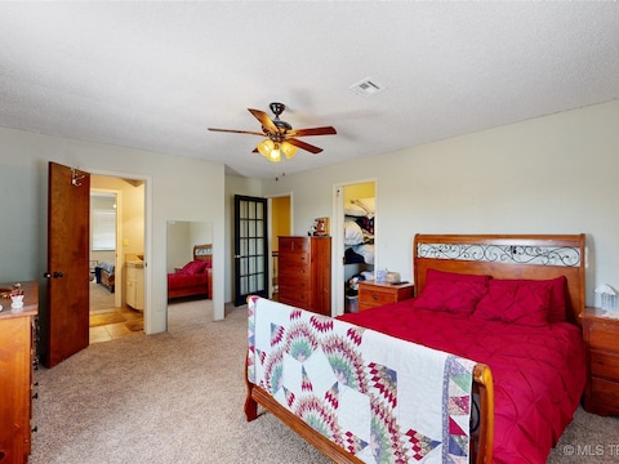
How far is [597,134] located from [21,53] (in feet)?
14.3

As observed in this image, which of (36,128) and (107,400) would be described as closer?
(107,400)

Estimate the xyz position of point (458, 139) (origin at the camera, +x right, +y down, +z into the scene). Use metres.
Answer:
(1.75, -1.07, 3.44)

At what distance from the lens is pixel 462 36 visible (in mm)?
1714

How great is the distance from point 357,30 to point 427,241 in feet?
8.49

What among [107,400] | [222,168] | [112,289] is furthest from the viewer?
[112,289]

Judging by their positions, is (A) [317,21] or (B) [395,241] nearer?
(A) [317,21]

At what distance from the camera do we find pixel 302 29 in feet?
5.79

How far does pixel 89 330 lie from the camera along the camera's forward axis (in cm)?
454

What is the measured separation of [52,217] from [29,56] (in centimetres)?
192

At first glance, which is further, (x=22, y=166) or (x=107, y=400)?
(x=22, y=166)

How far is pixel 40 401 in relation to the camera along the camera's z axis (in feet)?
9.51

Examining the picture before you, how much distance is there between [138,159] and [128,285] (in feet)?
8.18

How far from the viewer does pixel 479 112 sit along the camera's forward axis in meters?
2.76

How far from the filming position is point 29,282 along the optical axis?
11.6 feet

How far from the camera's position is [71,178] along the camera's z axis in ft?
12.9

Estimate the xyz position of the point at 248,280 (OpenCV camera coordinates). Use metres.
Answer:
(-1.15, 0.97, 6.47)

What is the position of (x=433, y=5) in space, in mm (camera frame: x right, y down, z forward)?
(634, -1133, 1504)

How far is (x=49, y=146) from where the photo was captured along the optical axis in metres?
4.10

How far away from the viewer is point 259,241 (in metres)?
6.60

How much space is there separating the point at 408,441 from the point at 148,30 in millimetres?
2495

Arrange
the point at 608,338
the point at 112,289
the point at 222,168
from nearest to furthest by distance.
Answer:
the point at 608,338 < the point at 222,168 < the point at 112,289

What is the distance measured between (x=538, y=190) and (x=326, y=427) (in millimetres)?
2816
